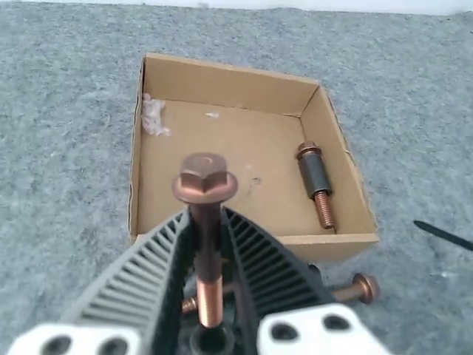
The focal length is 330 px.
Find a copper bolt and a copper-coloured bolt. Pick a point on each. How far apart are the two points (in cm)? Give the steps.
Copper bolt: at (365, 290), depth ≈ 22.5 cm
Copper-coloured bolt: at (311, 166), depth ≈ 27.4 cm
Offset across the image ≈ 8.8 cm
Depth offset = 27.4 − 22.5 = 4.9 cm
Straight-line distance = √(offset across the image² + depth offset²) = √(8.8² + 4.9²) = 10.1 cm
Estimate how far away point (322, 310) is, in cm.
7.9
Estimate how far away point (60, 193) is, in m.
0.222
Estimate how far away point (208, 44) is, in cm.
37.5
